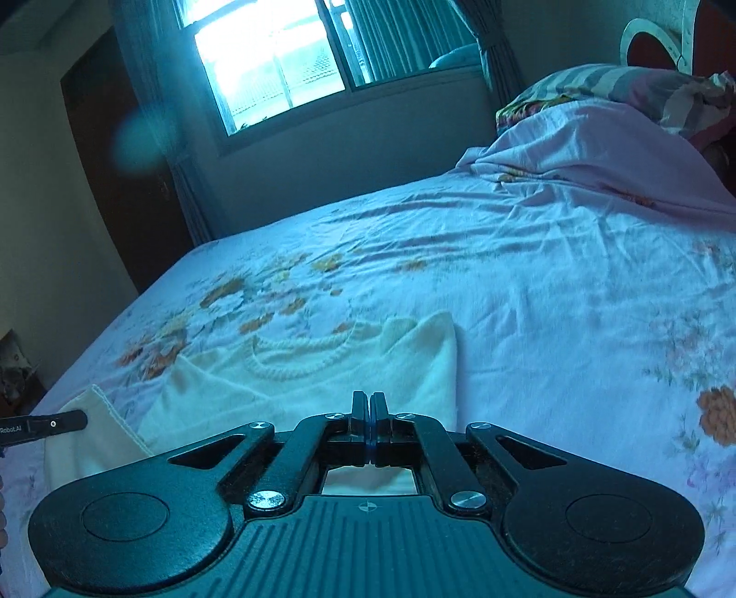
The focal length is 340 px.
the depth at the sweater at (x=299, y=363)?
roughly 16.1 inches
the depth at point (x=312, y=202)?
roughly 73.2 inches
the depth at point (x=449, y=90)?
roughly 58.8 inches
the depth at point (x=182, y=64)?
roughly 57.8 inches
